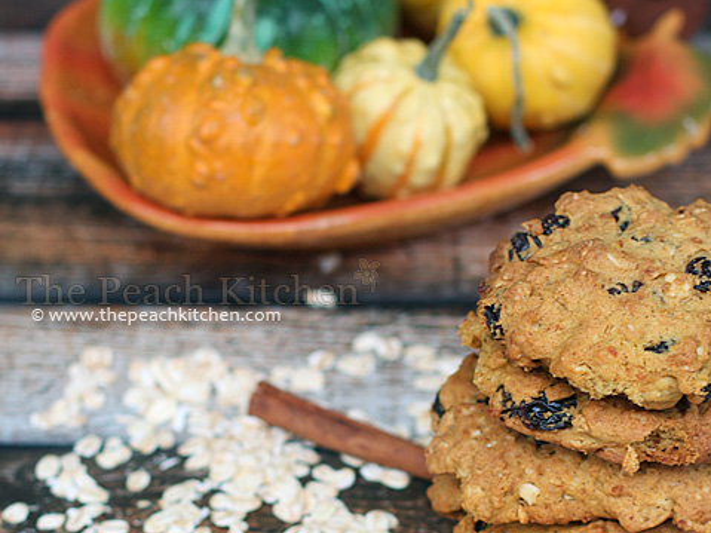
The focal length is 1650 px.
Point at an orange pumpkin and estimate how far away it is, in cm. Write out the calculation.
Pixel: (233, 131)
Edges: (115, 119), (352, 143)
Size in pixels = sqrt((352 - 115)^2 + (143 - 119)^2) = 238 px
Actual size: about 8.5 cm
Depth = focal length * actual size / size in pixels = 1650 * 8.5 / 238 = 58.9 cm
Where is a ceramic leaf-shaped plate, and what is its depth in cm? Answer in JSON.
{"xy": [497, 175], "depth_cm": 63.2}
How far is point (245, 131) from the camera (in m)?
0.577
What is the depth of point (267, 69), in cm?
59.2
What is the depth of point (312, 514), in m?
0.538
